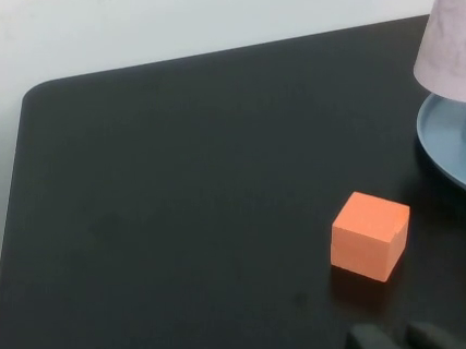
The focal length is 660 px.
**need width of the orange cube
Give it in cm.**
Approx. 5.5 centimetres

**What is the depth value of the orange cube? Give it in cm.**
Approx. 43.4 centimetres

